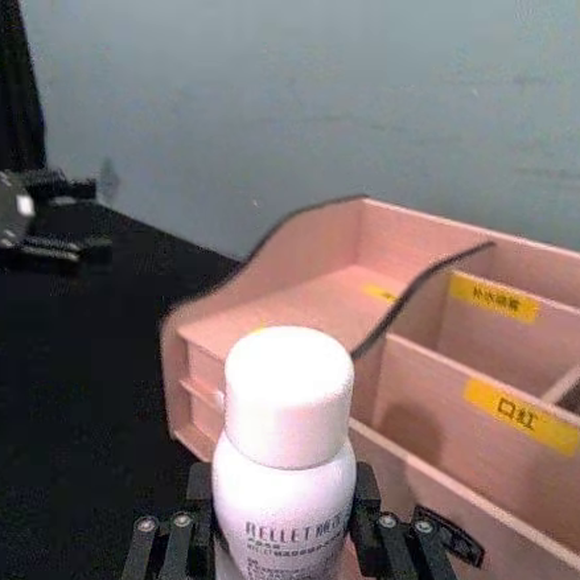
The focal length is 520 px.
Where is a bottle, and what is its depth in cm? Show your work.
Location: (284, 469)
Endpoints: (213, 461), (354, 461)
Size in the image = 354 - 213 = 141 px
Physical size ≈ 3.8 cm
Distance = focal length * physical size / size in the image = 520 * 3.8 / 141 = 14.0 cm
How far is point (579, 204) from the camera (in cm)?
36.3
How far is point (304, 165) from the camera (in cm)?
53.5
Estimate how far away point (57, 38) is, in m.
0.815
